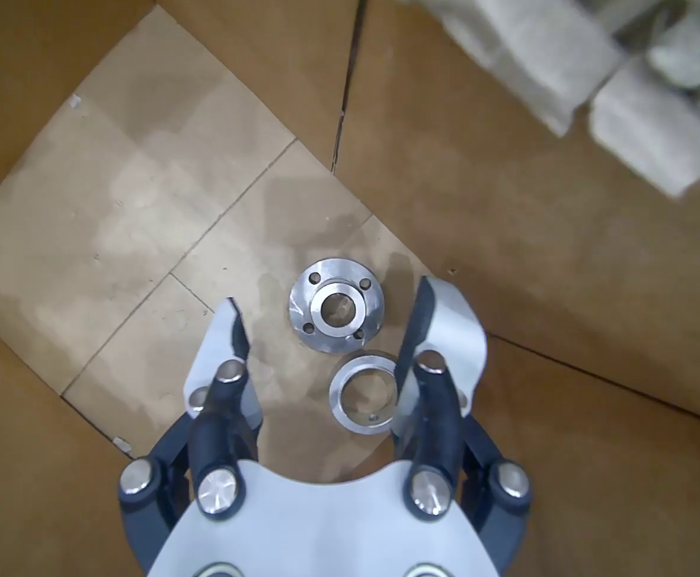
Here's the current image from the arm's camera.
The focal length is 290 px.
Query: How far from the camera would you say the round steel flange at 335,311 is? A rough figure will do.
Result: 18 cm
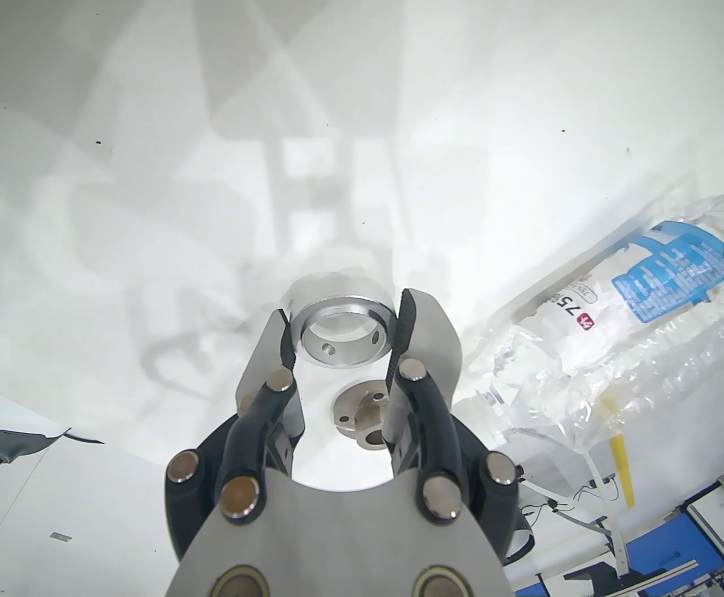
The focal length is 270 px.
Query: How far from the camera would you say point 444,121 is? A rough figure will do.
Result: 10 cm
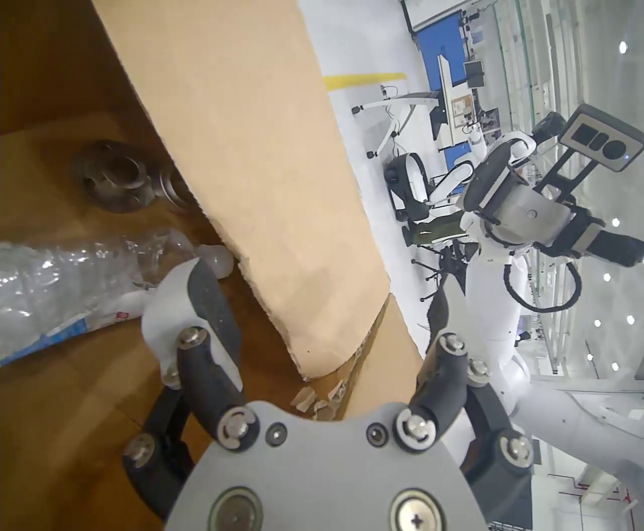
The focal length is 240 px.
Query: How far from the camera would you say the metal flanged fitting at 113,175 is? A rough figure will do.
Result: 17 cm
